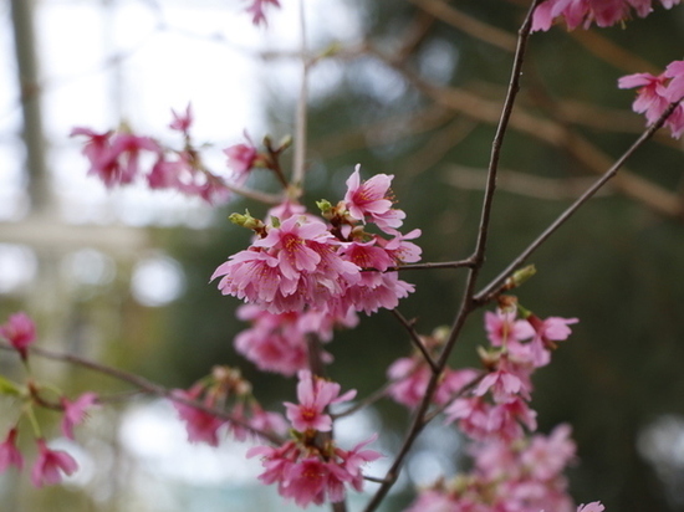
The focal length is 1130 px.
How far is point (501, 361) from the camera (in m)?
0.510
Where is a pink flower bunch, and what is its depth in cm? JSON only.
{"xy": [326, 255], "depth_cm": 42.5}
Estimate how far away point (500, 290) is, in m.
0.489
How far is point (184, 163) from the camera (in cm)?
61.6
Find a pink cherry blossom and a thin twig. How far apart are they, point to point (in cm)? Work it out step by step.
Pink cherry blossom: pixel (314, 470), depth ≈ 47.1 cm
Thin twig: pixel (425, 266), depth ≈ 44.1 cm
Difference in the image plane ≈ 9.6 cm
Depth difference = 47.1 - 44.1 = 3.0 cm
Total distance = √(difference in the image plane² + depth difference²) = √(9.6² + 3.0²) = 10.1 cm
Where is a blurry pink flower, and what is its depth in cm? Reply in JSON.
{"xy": [315, 403], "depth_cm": 48.1}
